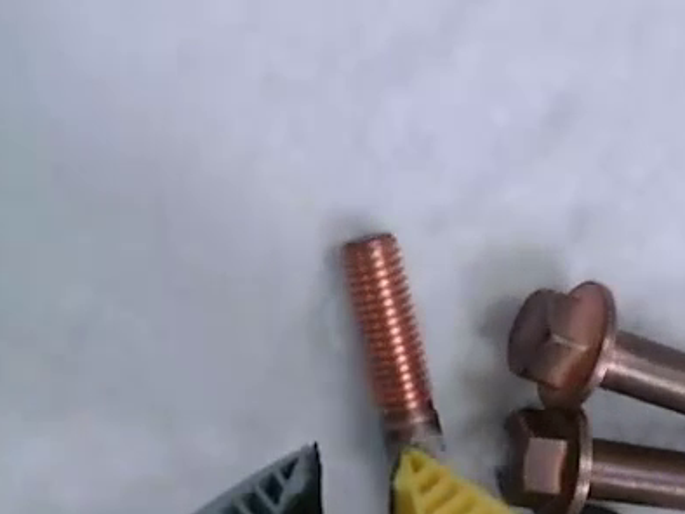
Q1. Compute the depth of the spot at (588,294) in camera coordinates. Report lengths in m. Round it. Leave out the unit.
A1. 0.13

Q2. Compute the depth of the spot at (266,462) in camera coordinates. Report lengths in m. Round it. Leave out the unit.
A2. 0.14

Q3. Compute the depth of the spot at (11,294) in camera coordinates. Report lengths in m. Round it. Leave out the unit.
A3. 0.14

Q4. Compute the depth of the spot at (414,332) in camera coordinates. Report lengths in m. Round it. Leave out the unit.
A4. 0.14

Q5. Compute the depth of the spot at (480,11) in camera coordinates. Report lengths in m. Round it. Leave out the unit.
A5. 0.13

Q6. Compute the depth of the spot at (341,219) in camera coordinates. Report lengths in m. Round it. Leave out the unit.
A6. 0.13

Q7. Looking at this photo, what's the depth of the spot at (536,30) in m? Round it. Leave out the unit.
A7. 0.13

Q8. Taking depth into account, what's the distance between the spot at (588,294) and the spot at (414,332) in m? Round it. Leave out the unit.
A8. 0.03

